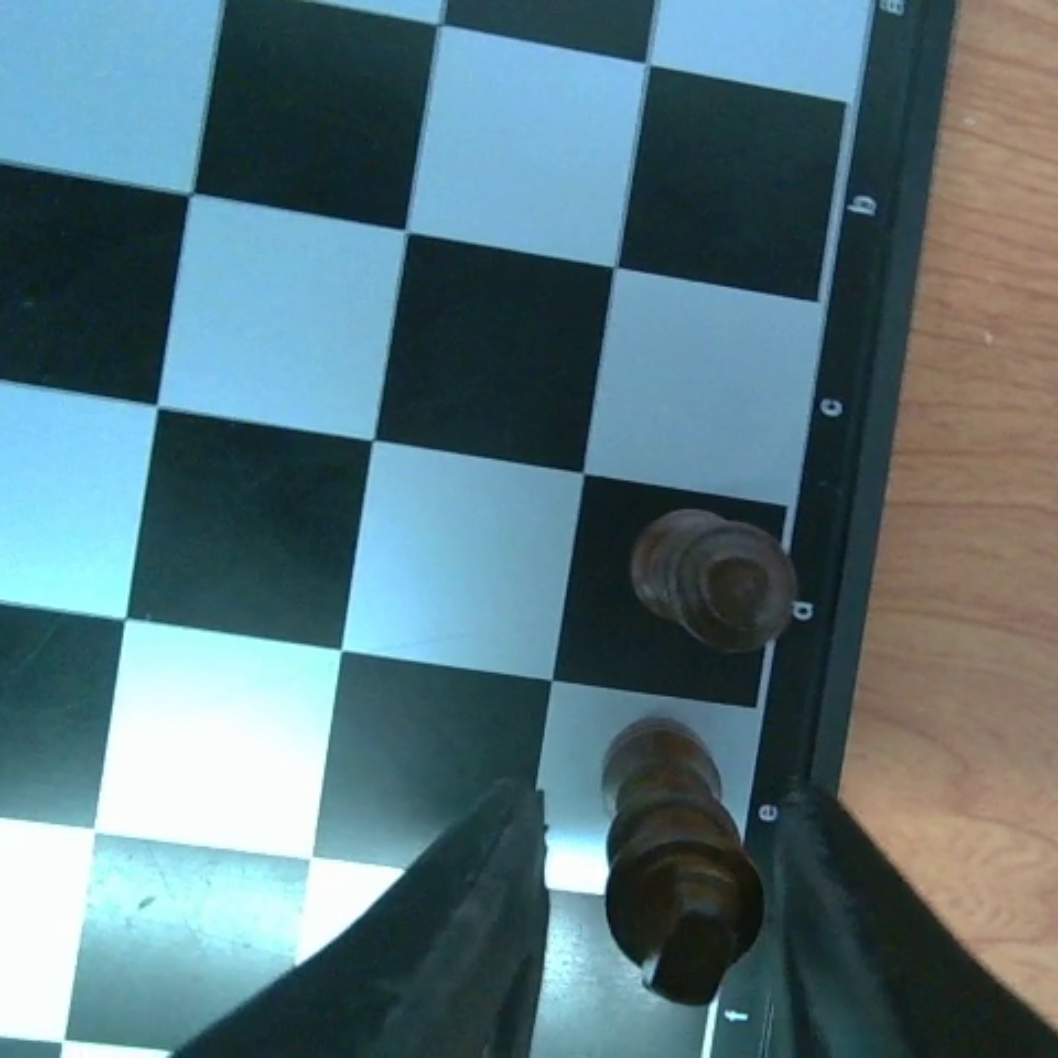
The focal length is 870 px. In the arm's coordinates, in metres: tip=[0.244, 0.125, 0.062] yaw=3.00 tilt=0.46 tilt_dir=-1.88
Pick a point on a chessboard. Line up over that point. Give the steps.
Chessboard: at (366, 307)
Where the gripper would land: (669, 833)
Gap right in the picture ≈ -0.043 m
Gap up in the picture ≈ 0.067 m
Picture right, in the arm's axes = (cos(yaw), sin(yaw)) = (cos(3.00), sin(3.00)) = (-0.990, 0.141)
Picture up, in the arm's axes = (-sin(yaw), cos(yaw)) = (-0.141, -0.990)
Move = gap right × picture right + gap up × picture up = -0.043 × (-0.990, 0.141) + 0.067 × (-0.141, -0.990) = (0.033, -0.072) m
Target = tip + move = (0.244, 0.125) + (0.033, -0.072) = (0.277, 0.053) m
Distance to move = √(0.033² + (-0.072)²) = 0.079 m
Lined up to begin with (within 0.02 m)? 0.079 ≥ 0.02, so no
